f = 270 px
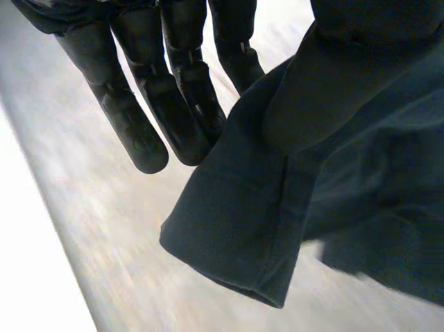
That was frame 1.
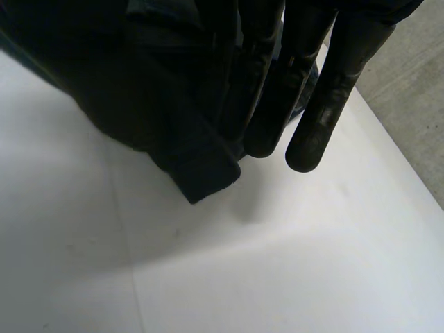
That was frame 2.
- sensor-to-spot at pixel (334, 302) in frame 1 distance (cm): 51.0
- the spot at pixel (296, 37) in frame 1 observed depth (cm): 72.0
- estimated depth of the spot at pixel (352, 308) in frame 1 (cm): 50.2
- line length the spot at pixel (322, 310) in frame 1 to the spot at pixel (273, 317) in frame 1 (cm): 9.2
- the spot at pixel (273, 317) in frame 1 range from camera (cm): 51.9
